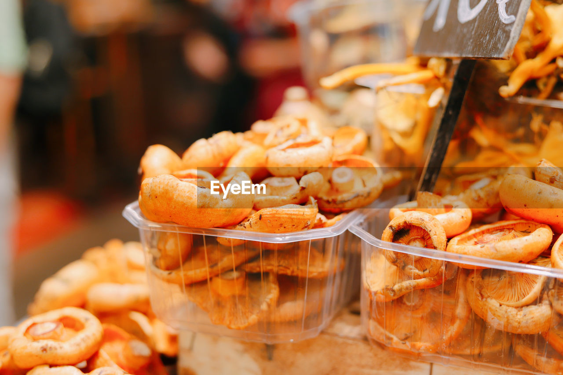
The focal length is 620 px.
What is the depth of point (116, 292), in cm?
47.8
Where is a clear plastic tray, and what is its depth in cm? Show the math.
Location: (267, 286)
Opposite edges: (148, 273), (358, 283)
Size in pixels = sqrt((358 - 148)^2 + (283 - 273)^2) = 210 px
True size: about 14.1 cm
Distance from the camera = focal length * true size / size in pixels = 620 * 14.1 / 210 = 41.6 cm
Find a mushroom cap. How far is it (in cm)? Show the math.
Location: (503, 241)
Opposite edges: (447, 248), (552, 236)
Size in pixels = sqrt((552 - 447)^2 + (248 - 236)^2) = 106 px
True size: about 6.2 cm
Distance from the camera = focal length * true size / size in pixels = 620 * 6.2 / 106 = 36.3 cm
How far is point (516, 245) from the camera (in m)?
0.357
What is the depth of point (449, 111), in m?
0.448
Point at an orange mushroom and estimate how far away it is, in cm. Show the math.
Location: (192, 202)
Opposite edges: (139, 198), (251, 208)
Size in pixels = sqrt((251 - 139)^2 + (208 - 198)^2) = 112 px
True size: about 7.0 cm
Distance from the camera = focal length * true size / size in pixels = 620 * 7.0 / 112 = 38.8 cm
